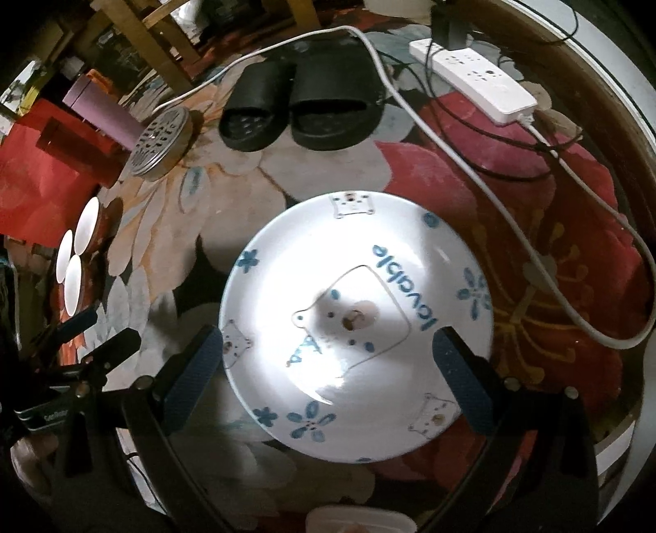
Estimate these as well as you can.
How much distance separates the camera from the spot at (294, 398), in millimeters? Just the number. 172
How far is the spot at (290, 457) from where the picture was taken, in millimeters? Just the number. 184
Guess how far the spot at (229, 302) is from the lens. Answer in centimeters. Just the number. 17.6
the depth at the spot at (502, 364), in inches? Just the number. 6.3
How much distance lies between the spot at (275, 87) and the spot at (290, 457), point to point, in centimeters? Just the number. 39.5
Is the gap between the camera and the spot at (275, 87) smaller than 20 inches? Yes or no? yes
